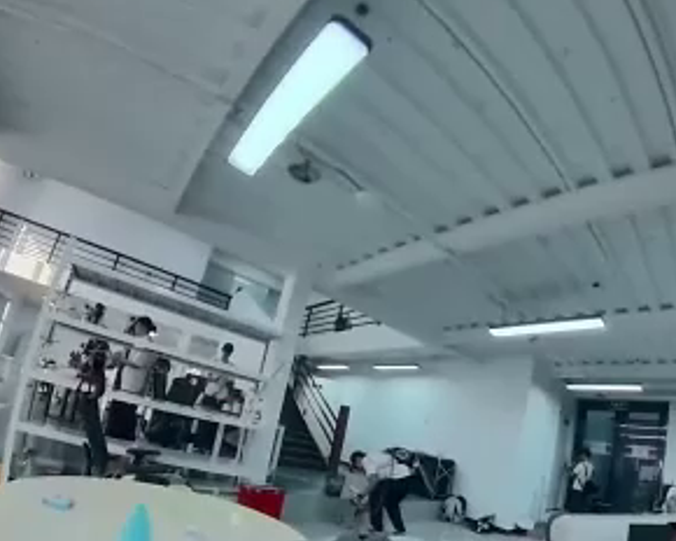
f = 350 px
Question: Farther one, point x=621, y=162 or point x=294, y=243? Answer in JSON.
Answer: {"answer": "point x=294, y=243"}

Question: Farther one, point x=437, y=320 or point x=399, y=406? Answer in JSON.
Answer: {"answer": "point x=399, y=406"}

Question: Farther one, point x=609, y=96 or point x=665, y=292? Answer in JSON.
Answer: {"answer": "point x=665, y=292"}

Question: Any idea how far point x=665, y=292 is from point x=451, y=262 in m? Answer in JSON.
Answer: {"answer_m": 2.09}

